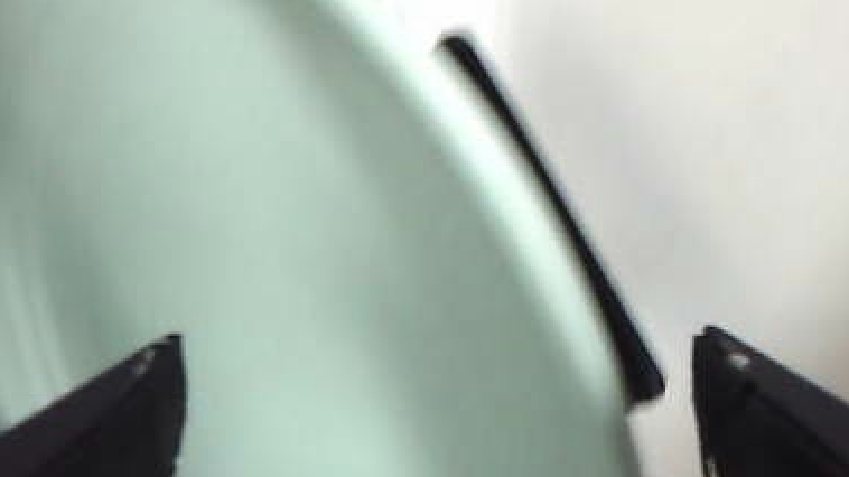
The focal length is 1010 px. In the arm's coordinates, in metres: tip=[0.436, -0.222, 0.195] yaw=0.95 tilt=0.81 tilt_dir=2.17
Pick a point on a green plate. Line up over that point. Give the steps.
Green plate: at (269, 361)
Where the gripper would land: (322, 461)
Offset right in the picture ≈ -0.009 m
Offset up in the picture ≈ 0.018 m
Picture right, in the arm's axes = (cos(yaw), sin(yaw)) = (cos(0.95), sin(0.95)) = (0.582, 0.813)
Picture up, in the arm's axes = (-sin(yaw), cos(yaw)) = (-0.813, 0.582)
Move = offset right × picture right + offset up × picture up = -0.009 × (0.582, 0.813) + 0.018 × (-0.813, 0.582) = (-0.020, 0.003) m
Target = tip + move = (0.436, -0.222) + (-0.020, 0.003) = (0.416, -0.219) m
Distance to move = √((-0.020)² + 0.003²) = 0.02022 m
Lined up before moving (within 0.02 m)? 0.02022 ≥ 0.02, so no
